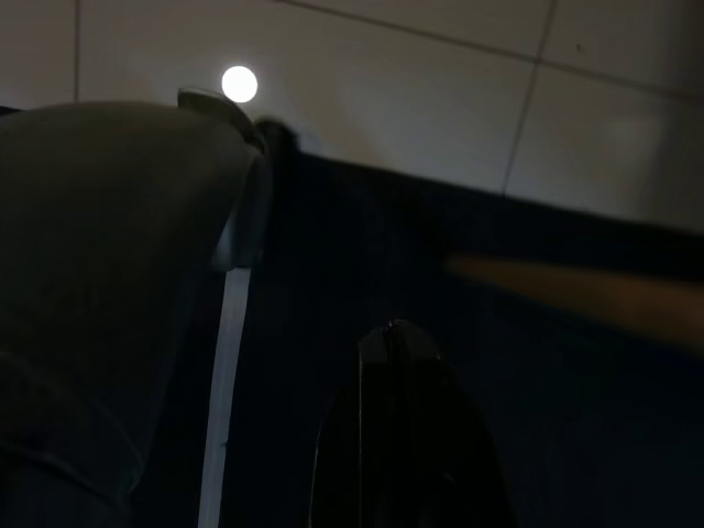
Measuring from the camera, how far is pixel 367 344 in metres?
0.091

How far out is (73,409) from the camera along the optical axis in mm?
114

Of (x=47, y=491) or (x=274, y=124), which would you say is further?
(x=274, y=124)

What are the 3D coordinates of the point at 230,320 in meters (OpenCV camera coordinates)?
(-0.180, 0.100, 0.670)

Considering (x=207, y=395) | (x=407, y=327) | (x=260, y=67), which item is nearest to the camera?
(x=407, y=327)

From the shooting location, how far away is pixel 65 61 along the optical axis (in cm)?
57.2

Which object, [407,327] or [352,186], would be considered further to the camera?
[352,186]

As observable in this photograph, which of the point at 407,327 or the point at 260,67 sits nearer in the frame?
the point at 407,327

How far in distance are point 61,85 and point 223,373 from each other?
0.463 meters

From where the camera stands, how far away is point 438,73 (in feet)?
1.932

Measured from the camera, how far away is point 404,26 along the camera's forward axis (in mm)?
580

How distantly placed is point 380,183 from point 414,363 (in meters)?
0.557

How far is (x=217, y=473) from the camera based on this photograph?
76.3cm

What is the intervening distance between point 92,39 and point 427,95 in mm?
430

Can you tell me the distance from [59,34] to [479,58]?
0.543 meters

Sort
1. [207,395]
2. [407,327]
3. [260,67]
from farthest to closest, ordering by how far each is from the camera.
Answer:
[207,395] → [260,67] → [407,327]

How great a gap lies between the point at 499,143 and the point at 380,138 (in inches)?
6.64

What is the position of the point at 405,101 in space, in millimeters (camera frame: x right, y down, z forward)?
(74, -203, 589)

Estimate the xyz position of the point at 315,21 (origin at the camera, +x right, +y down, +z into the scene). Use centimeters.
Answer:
(-4.4, -29.9, 56.9)

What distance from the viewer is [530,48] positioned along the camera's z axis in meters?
0.597

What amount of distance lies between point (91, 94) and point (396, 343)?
62.0 cm

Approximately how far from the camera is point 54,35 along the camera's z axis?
565 mm

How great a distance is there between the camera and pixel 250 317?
2.143 feet
